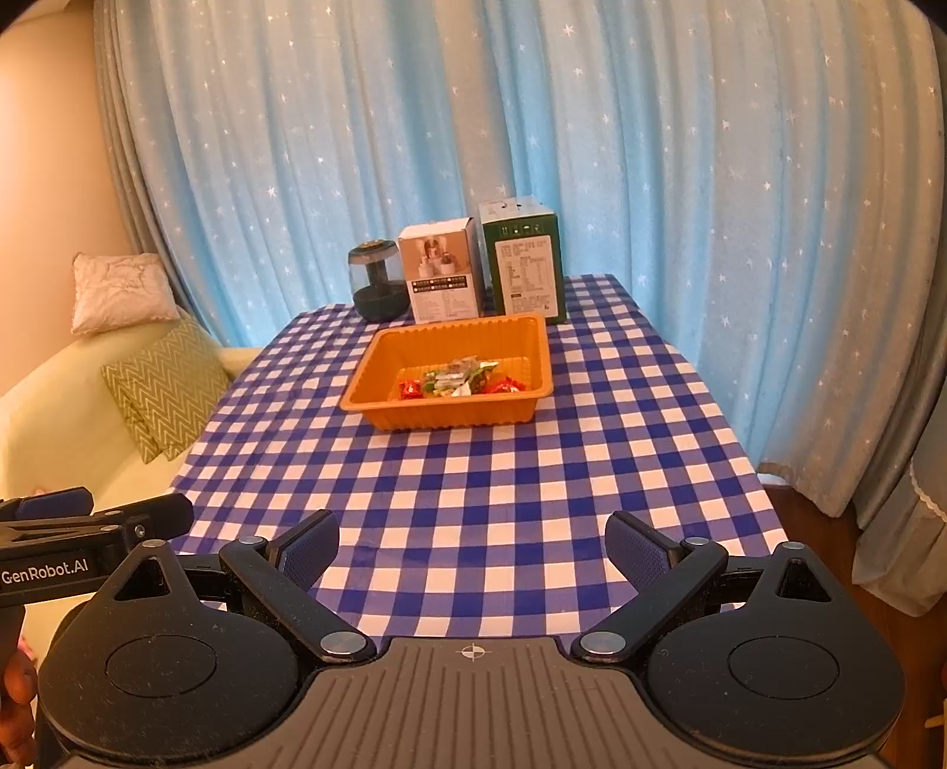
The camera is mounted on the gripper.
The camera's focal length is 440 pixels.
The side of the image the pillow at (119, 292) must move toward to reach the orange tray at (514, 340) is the right.
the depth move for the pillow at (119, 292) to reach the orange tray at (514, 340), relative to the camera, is closer
